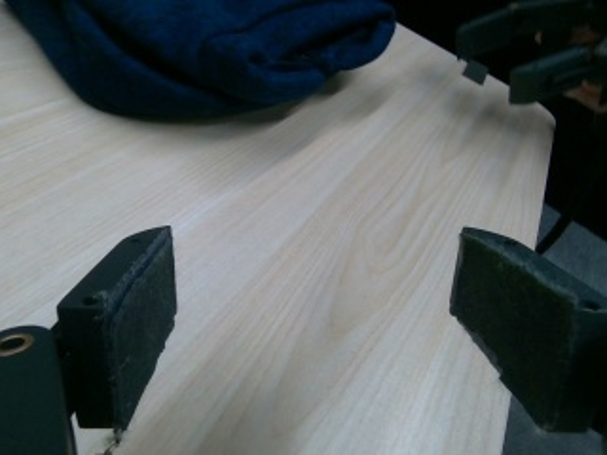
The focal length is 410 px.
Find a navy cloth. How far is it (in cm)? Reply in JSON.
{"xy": [165, 59], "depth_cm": 18.3}
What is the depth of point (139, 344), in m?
0.08
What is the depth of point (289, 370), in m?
0.14
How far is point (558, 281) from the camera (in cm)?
7.1
